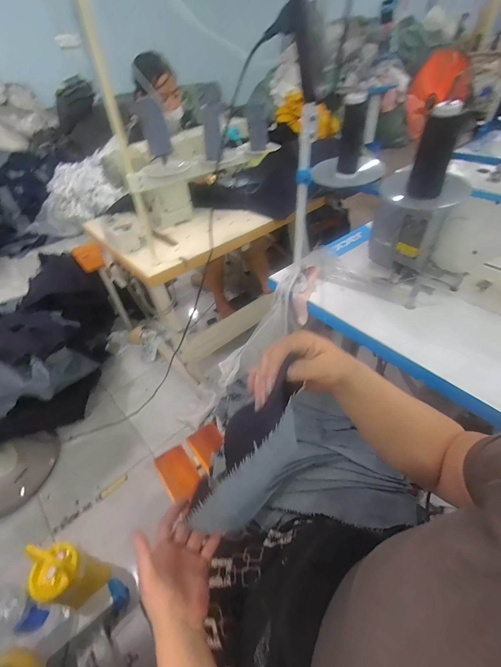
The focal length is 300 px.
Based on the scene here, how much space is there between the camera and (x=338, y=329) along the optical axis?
65.0 centimetres

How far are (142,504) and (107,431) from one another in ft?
1.07

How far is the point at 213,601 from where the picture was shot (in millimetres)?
434

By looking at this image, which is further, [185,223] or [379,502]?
[185,223]

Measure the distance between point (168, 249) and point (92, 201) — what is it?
6.591 feet

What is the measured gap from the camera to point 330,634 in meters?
0.24

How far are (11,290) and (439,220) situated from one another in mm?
2179

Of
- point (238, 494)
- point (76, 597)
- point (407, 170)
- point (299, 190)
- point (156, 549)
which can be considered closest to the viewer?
point (238, 494)

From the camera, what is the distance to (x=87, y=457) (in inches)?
44.58

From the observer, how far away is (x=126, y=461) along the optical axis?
1.15 meters

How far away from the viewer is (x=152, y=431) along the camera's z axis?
3.963 feet

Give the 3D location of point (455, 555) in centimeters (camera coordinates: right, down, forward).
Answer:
(14.2, 15.3, 20.7)

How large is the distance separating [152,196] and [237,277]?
0.96m

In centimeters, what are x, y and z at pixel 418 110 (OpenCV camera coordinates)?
(112.8, -150.4, 201.6)

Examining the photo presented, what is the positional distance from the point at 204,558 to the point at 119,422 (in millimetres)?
981

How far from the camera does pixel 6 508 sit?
1065 millimetres

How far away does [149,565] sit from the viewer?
13.67 inches

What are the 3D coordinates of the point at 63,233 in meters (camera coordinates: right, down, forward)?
(-1.358, -0.728, 2.175)

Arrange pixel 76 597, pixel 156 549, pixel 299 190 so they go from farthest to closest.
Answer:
1. pixel 76 597
2. pixel 299 190
3. pixel 156 549

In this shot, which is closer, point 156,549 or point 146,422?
point 156,549

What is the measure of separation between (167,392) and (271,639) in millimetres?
1037

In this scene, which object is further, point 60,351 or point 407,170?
point 60,351

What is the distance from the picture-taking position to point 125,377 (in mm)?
1419
